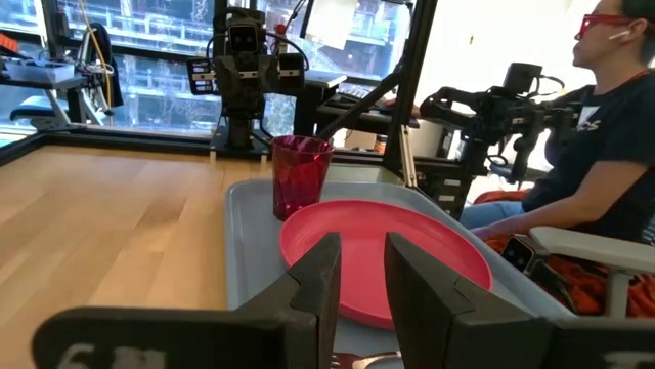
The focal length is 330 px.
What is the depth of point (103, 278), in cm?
31.9
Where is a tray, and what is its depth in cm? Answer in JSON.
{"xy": [256, 267], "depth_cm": 37.1}
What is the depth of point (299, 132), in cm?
119.8
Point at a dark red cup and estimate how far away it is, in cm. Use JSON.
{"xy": [301, 153], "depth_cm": 43.1}
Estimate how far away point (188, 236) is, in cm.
40.7
